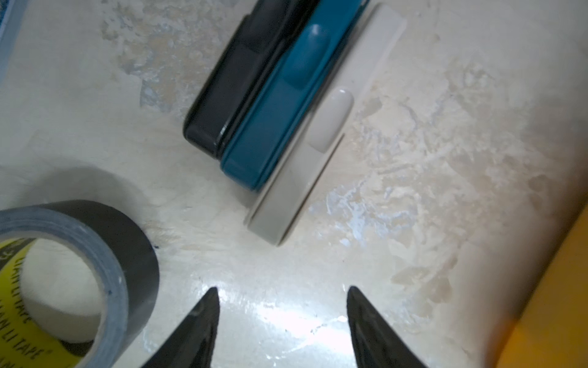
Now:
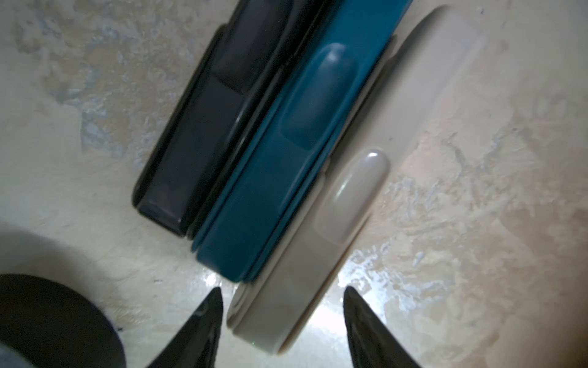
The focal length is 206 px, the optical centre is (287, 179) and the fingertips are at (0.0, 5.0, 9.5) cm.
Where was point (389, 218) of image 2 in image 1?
[363, 160]
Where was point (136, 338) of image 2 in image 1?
[168, 255]
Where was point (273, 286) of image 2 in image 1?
[276, 190]
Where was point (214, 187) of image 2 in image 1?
[237, 118]
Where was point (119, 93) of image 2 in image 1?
[169, 67]
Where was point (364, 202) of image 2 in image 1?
[338, 126]
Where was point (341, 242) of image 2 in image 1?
[323, 152]
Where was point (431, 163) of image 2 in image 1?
[392, 119]
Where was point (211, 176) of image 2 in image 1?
[236, 111]
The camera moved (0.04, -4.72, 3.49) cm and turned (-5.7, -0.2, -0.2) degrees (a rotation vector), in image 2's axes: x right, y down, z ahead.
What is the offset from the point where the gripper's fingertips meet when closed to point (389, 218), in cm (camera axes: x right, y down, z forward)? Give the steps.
Match in image 1: (363, 160)
Lens distortion: small
With the camera's turn undone = (363, 160) rotated by (5.7, 0.2, 0.2) degrees = (365, 139)
Parallax in y = 139 - 218 = -79 px
Pixels from centre = 139 - 179 = -40 px
Depth = (focal length × move down - pixels from centre × move ahead) / parallax = (206 × (-4.72) - (-40) × 3.49) / (-79) = (-972.32 - (-139.6)) / (-79) = -832.72 / (-79) = 10.5 cm
Right of the camera = (x - centre x) × depth / focal length = (389 - 287) × 10.5 / 206 = 5.2 cm
Down from the camera = (y - centre y) × depth / focal length = (218 - 179) × 10.5 / 206 = 2.0 cm
Offset = (right, down, depth) - fingertips = (5.2, 2.0, 10.5) - (0.0, 5.0, 9.5) = (5.2, -3.0, 1.0) cm
Between the fingers? no
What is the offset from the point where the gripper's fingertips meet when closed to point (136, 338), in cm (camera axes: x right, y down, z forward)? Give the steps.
Match in image 1: (168, 255)
Lens distortion: small
With the camera's turn undone = (168, 255) rotated by (5.7, 0.2, 0.2) degrees = (172, 232)
Parallax in y = 232 - 338 = -106 px
Pixels from centre = 232 - 179 = 53 px
Depth = (focal length × move down - pixels from centre × move ahead) / parallax = (206 × (-4.72) - 53 × 3.49) / (-106) = (-972.32 - 184.97) / (-106) = -1157.29 / (-106) = 10.9 cm
Right of the camera ≈ -8.0 cm
Down from the camera ≈ 7.9 cm
Offset = (right, down, depth) - fingertips = (-8.0, 7.9, 10.9) - (0.0, 5.0, 9.5) = (-8.0, 2.9, 1.4) cm
Between the fingers? no
